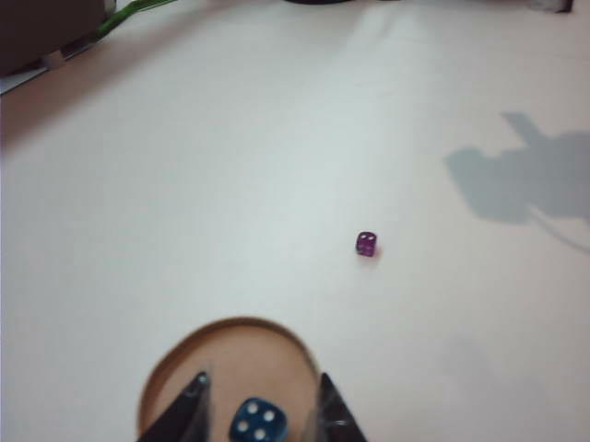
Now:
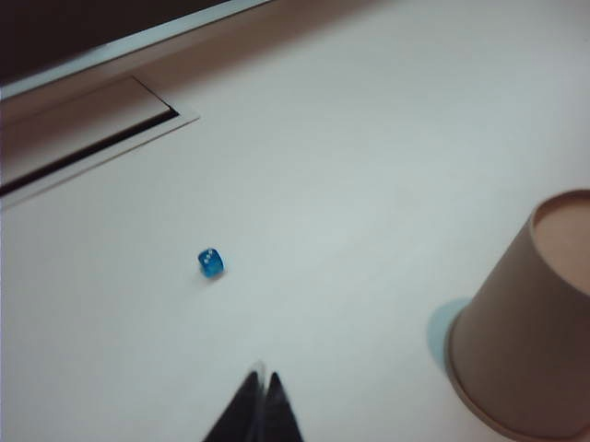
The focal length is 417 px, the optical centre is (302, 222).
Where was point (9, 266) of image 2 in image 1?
out of view
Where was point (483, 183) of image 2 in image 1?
[211, 263]
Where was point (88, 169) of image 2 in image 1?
out of view
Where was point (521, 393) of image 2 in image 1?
out of view
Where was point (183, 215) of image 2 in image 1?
out of view
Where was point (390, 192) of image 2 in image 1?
[110, 307]
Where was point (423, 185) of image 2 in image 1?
[148, 285]
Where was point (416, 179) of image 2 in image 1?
[140, 280]
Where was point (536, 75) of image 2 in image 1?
[263, 127]
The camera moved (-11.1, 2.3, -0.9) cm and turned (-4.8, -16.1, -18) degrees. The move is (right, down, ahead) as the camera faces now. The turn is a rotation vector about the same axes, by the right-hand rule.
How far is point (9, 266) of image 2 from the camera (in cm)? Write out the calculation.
In image 1: out of view, so can't triangulate
Estimated depth ≈ 26.2 cm
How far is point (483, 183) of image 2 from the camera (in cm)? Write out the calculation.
In image 1: (211, 263)
Lens distortion: small
With the camera's turn undone = (211, 263) rotated by (4.8, 16.1, 18) degrees = (325, 216)
Shift in x = 325 - 483 = -158 px
Pixels from centre = 325 - 302 = 23 px
Depth = (focal length × move right - pixels from centre × move ahead) / shift = (417 × (-11.1) - 23 × (-0.9)) / (-158) = (-4628.7 - (-20.7)) / (-158) = -4608 / (-158) = 29.2 cm
